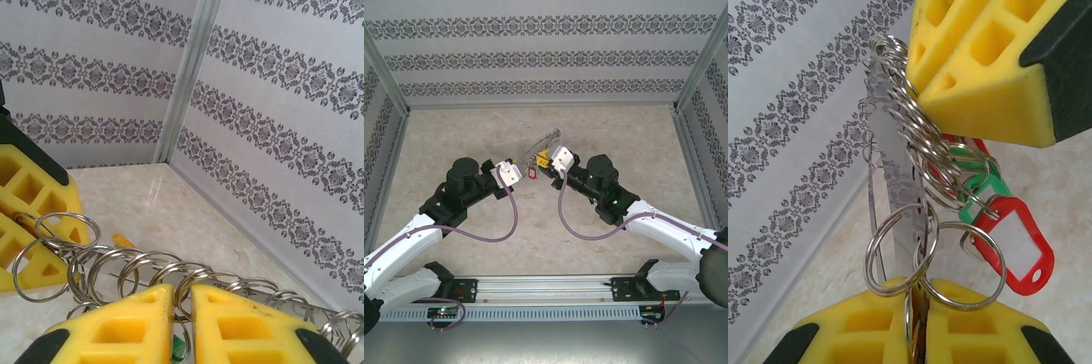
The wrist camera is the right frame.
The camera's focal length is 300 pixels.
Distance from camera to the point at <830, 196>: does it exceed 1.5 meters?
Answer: No
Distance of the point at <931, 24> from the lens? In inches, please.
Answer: The point at <931, 24> is at a depth of 3.6 inches.
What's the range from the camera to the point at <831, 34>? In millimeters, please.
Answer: From the viewpoint of this photo, the point at <831, 34> is 612 millimeters away.
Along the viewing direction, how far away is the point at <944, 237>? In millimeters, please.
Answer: The estimated depth of the point at <944, 237> from the camera is 440 millimeters.
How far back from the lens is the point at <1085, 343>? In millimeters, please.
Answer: Relative to the camera, the point at <1085, 343> sits at a depth of 269 millimeters.
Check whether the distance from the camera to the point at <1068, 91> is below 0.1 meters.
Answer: Yes
